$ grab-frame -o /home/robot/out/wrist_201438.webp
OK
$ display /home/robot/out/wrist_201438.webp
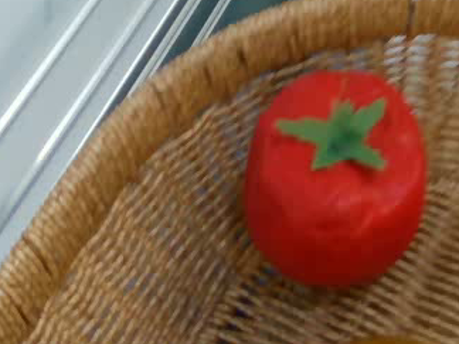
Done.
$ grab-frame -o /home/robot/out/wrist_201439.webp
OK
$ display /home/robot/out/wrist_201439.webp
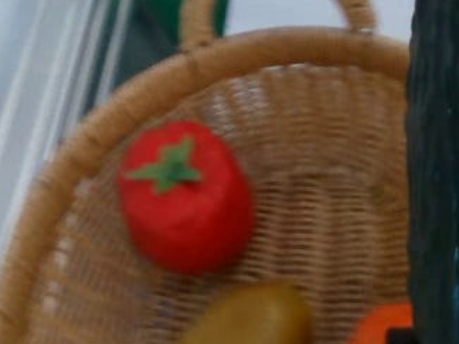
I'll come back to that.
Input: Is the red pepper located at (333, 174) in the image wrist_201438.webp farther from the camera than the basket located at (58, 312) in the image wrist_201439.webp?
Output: no
